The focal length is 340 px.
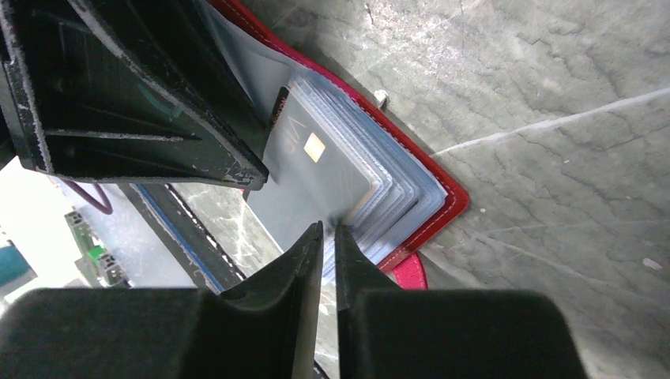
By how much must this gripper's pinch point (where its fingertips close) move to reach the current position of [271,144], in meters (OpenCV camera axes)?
(-0.027, -0.039, 0.010)

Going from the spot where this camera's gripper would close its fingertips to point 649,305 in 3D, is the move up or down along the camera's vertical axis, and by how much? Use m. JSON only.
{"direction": "down", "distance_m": 0.017}

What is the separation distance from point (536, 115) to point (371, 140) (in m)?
0.05

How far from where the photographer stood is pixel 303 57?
0.457 feet

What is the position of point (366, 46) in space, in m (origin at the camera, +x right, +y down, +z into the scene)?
(0.009, -0.051, 0.124)

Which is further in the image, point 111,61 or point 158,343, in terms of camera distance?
point 111,61

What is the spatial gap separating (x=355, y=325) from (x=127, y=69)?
4.78 inches

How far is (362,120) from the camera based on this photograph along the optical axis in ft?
0.42

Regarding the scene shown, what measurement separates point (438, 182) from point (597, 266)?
56mm

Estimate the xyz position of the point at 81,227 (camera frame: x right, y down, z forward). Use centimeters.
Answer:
(-55.8, 8.6, 73.0)

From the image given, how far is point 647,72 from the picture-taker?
81 mm

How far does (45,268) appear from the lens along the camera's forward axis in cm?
212.8

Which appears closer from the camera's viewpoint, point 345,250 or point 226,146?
point 345,250

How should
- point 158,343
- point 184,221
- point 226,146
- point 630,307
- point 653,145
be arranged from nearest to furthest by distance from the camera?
point 158,343
point 653,145
point 630,307
point 226,146
point 184,221

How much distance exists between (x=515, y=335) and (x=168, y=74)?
123 mm

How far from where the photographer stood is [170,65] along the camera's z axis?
11.6 cm

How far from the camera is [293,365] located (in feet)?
0.20

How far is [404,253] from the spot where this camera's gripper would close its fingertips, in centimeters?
3.5

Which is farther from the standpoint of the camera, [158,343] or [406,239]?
[406,239]

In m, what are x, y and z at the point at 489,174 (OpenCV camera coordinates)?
(0.051, -0.004, 0.117)

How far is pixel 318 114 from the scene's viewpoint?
0.433ft

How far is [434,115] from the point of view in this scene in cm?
12.0

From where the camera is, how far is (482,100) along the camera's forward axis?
0.352 feet

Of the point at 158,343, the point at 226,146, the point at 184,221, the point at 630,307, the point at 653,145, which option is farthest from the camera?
the point at 184,221

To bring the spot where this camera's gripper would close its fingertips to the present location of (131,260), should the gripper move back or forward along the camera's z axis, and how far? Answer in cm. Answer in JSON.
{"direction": "forward", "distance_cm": 44.1}

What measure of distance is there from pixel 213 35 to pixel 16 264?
2851 mm

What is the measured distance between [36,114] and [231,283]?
0.819ft
